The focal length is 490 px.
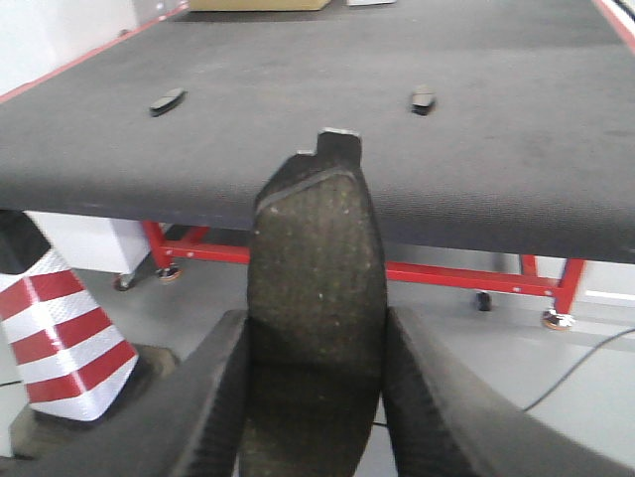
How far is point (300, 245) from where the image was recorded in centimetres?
11.7

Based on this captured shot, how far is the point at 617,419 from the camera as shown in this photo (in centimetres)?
129.2

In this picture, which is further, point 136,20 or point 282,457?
point 136,20

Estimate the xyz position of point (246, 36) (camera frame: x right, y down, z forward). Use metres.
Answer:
(-0.185, -0.497, 1.309)

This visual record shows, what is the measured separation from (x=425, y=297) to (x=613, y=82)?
1.01 metres

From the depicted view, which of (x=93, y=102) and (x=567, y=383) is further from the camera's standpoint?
(x=567, y=383)

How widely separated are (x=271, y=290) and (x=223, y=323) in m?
0.01

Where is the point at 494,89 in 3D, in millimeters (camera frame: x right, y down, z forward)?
(315, -235, 869)

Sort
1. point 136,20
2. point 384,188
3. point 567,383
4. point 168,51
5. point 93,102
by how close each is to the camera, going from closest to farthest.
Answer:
point 384,188, point 93,102, point 168,51, point 567,383, point 136,20

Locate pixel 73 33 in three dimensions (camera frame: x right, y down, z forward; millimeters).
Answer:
(-629, -493, 1283)

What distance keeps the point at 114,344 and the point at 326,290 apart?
133.5 centimetres

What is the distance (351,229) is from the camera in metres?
0.12

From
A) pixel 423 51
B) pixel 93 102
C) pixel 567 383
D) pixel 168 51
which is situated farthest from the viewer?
pixel 567 383

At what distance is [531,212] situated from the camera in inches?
23.47

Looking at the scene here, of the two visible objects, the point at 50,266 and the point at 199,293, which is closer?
the point at 50,266

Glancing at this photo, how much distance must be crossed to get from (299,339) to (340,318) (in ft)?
0.04

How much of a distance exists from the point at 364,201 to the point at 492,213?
53.1 cm

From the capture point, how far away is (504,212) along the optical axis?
1.980 feet

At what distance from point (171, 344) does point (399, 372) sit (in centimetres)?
162.2

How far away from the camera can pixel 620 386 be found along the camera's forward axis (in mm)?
1372

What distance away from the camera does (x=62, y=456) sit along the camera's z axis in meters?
0.07

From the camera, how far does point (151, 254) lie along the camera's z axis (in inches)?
74.26

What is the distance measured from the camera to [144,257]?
1.77 metres
